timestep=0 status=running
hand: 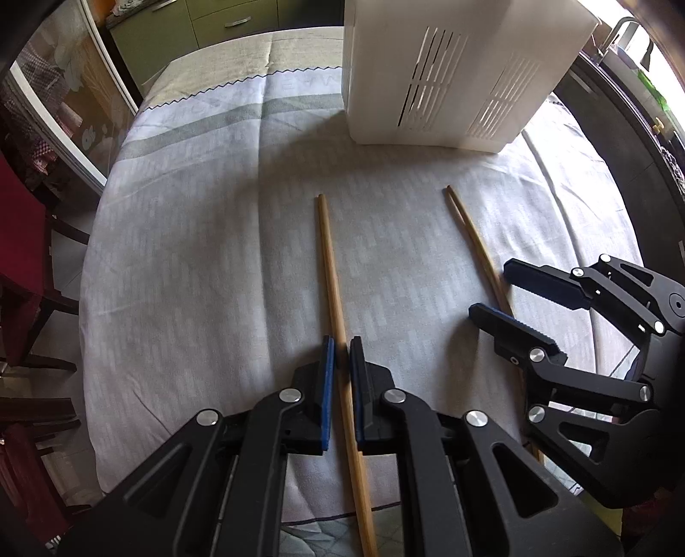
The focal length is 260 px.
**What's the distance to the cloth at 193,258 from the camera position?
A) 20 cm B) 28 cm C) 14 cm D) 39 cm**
C

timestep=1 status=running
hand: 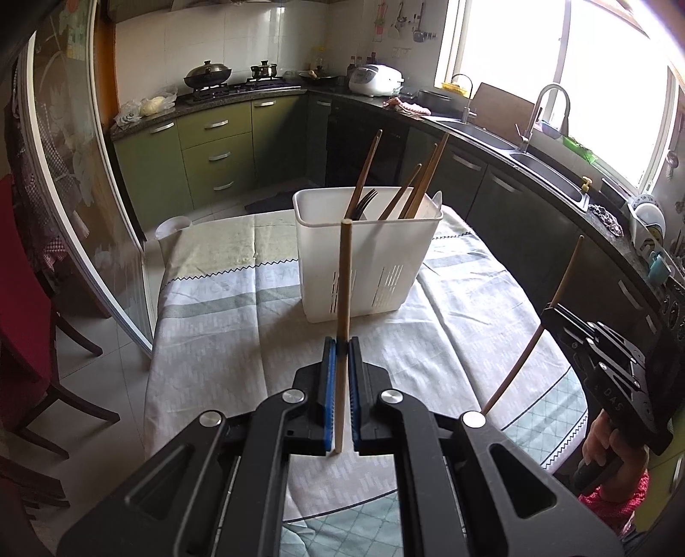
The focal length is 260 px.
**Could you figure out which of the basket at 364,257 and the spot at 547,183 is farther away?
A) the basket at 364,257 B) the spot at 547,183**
B

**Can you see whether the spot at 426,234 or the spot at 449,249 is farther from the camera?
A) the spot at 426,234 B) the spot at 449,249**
B

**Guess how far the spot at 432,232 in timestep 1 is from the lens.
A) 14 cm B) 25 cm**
B

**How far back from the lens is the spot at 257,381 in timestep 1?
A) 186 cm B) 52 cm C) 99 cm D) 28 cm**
D

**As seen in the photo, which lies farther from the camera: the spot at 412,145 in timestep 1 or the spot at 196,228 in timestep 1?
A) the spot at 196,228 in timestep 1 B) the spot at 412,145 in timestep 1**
B

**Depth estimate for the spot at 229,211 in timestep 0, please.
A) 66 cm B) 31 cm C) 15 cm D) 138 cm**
C

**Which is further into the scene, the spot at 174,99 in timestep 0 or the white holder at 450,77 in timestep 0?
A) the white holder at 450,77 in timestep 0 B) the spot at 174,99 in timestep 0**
B

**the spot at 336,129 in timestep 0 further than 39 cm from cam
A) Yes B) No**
B

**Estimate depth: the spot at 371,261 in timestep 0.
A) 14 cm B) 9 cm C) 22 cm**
A

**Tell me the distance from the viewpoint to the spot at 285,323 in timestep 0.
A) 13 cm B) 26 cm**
A

